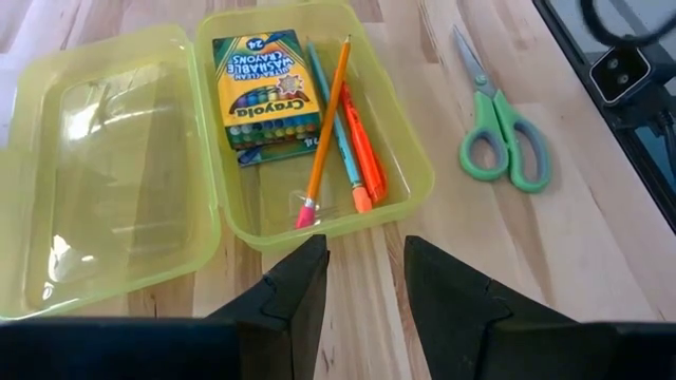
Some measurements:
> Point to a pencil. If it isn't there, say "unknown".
(329, 126)
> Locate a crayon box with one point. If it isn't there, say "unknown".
(264, 95)
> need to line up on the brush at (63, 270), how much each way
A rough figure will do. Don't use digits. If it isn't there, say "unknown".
unknown
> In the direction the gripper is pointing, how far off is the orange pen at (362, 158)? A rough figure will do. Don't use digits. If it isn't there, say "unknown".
sixteen centimetres
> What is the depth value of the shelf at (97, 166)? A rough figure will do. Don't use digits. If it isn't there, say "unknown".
unknown
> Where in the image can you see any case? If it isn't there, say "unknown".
(277, 195)
